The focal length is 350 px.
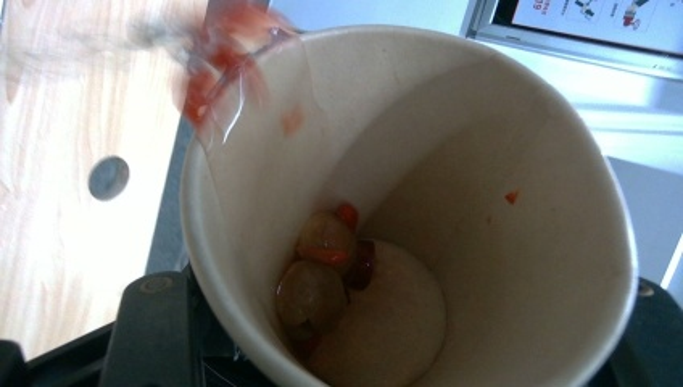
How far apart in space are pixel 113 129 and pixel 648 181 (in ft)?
5.749

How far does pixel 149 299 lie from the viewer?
0.065m

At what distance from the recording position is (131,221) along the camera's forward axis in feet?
1.385

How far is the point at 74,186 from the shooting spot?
1.110ft

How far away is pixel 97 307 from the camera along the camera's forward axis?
0.410 meters

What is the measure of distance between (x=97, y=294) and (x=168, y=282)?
0.429m

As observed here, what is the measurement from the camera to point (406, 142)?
121 mm

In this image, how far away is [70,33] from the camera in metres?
0.293

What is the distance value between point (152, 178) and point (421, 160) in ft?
1.322

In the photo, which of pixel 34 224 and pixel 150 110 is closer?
pixel 34 224

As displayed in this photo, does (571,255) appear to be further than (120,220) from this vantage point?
No

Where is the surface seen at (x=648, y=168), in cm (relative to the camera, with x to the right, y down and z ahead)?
(119.1, -9.5, 134.6)

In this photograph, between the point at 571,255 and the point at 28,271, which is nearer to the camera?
the point at 571,255

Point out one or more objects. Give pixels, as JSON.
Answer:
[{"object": "cup", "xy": [403, 210]}]

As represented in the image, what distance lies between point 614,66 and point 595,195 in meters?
1.555

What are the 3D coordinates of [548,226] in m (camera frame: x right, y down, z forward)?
(0.050, 0.008, 0.083)

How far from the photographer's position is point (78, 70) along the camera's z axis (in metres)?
0.307

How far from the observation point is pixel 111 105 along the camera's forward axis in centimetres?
35.0
